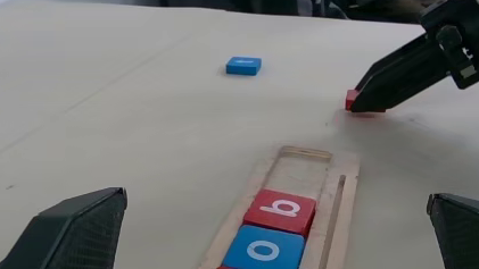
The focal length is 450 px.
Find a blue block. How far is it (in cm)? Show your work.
Position in the image: (267, 252)
Edges: (233, 241), (298, 262)
Apparent size = sqrt((298 - 233)^2 + (262 - 241)^2) = 68 px
Real size: about 2.9 cm
Distance from the camera = focal length * real size / apparent size = 450 * 2.9 / 68 = 19.2 cm
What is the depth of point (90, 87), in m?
0.403
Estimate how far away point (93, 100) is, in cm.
37.8
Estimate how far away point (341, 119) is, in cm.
33.2
